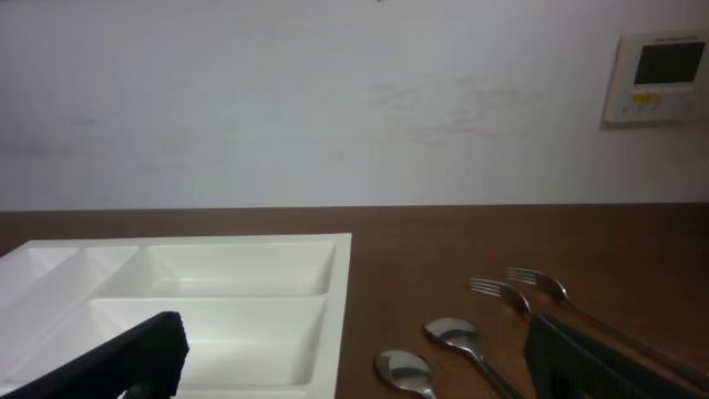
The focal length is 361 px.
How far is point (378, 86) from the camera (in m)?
0.56
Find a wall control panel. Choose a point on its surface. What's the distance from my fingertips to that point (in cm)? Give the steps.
Where the fingertips would meet: pixel (350, 330), depth ≈ 9.5 cm
Wall control panel: pixel (662, 75), depth ≈ 51.3 cm
Forward = object depth − fingertip depth = 51.3 − 9.5 = 41.8 cm
Right of the fingertips ≈ 44.8 cm
Down from the fingertips ≈ -21.1 cm
Total distance = √(forward² + right² + down²) = √(41.8² + 44.8² + (-21.1)²) = 64.8 cm
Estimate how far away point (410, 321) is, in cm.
37.1
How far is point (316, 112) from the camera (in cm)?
58.7
